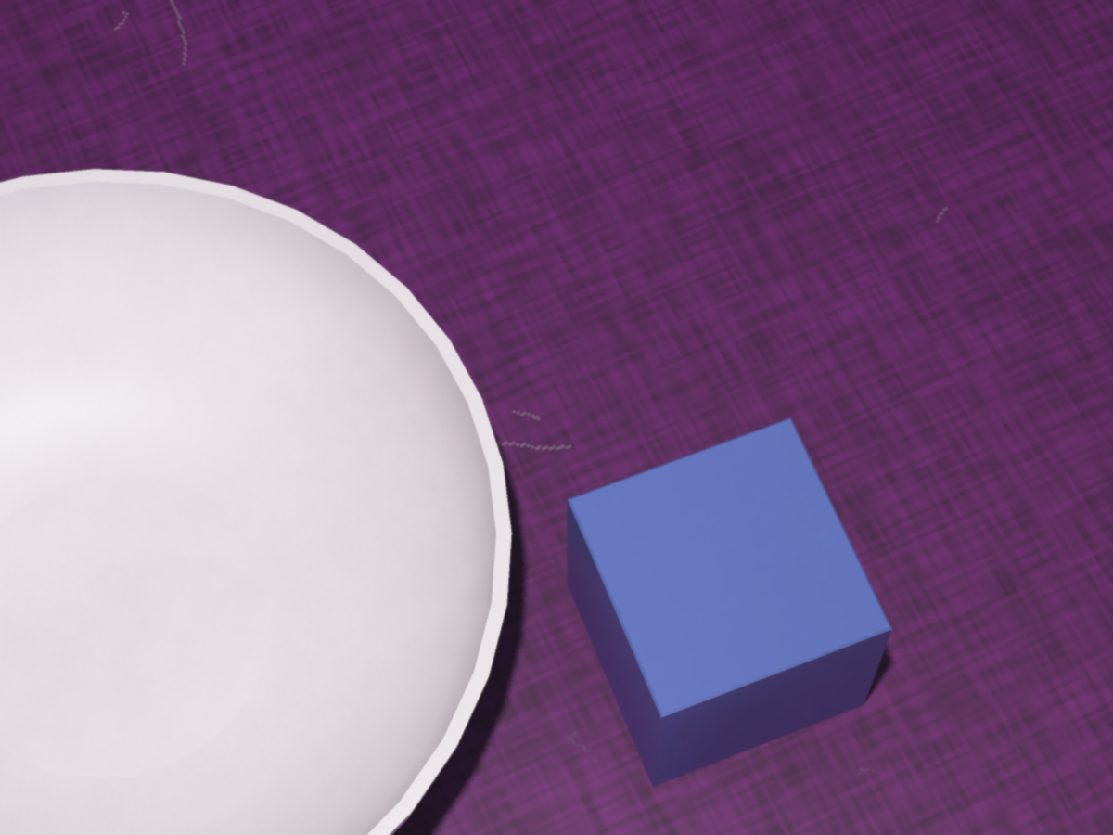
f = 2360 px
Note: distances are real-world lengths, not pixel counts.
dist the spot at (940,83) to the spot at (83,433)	22.0 cm
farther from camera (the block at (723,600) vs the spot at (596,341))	The spot at (596,341)
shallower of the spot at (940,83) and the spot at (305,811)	The spot at (305,811)
